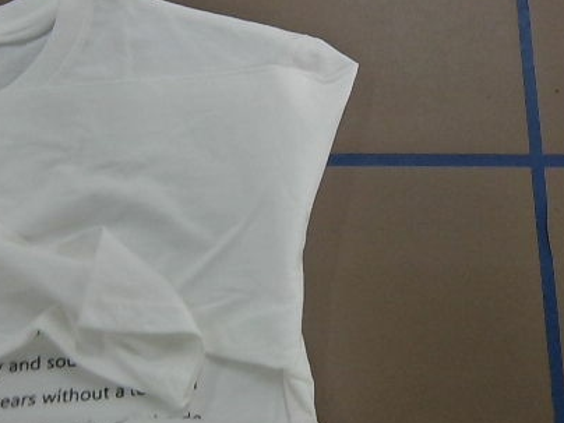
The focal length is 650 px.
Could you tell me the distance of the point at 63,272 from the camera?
18.16 inches

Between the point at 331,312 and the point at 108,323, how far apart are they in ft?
0.504

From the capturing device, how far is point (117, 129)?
19.13 inches

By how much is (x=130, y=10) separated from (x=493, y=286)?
347 mm

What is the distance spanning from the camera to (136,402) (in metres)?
0.443

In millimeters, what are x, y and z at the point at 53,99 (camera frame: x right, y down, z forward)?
(-171, -84, 492)

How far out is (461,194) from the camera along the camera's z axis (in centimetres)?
47.3

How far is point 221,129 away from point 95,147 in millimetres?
93

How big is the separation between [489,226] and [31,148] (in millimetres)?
341

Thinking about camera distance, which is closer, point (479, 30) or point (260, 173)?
point (260, 173)

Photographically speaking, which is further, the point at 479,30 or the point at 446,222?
the point at 479,30

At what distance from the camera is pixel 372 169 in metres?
0.479

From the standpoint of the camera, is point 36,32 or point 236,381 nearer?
point 236,381

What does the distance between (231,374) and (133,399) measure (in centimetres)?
6.6

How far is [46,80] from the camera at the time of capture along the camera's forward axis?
0.496 m

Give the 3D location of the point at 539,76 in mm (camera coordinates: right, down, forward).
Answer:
(203, -107, 494)

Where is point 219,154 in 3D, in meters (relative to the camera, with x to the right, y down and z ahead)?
(-0.046, -0.042, 0.479)

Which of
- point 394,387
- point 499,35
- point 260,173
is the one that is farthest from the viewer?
point 499,35

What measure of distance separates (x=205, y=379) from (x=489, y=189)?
245mm

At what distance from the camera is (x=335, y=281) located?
1.514ft

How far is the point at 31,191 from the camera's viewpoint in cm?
47.7

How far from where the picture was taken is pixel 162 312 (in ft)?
1.490

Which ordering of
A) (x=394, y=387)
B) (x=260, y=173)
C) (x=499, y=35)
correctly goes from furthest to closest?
(x=499, y=35)
(x=260, y=173)
(x=394, y=387)
